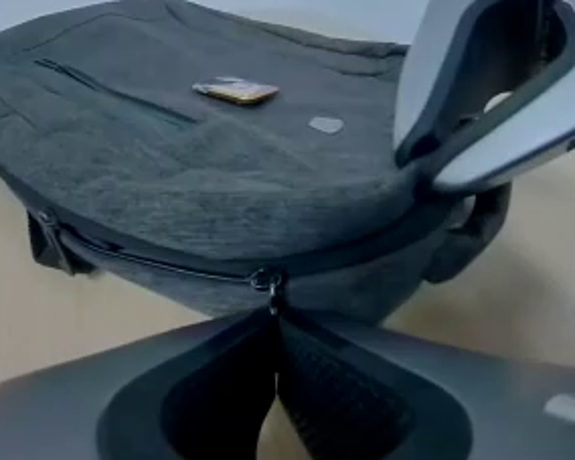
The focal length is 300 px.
1. Out of the spot at (x=371, y=15) and the spot at (x=403, y=92), which one is the farther away?
The spot at (x=371, y=15).
2. Out of the spot at (x=527, y=122) and the spot at (x=515, y=80), which one is the farther away?
The spot at (x=515, y=80).
3. Out of the spot at (x=349, y=29) and the spot at (x=466, y=150), which one is the farther away?
The spot at (x=349, y=29).
4. Let me know the depth of the spot at (x=468, y=94). Roughly is fine.
Approximately 5 inches.
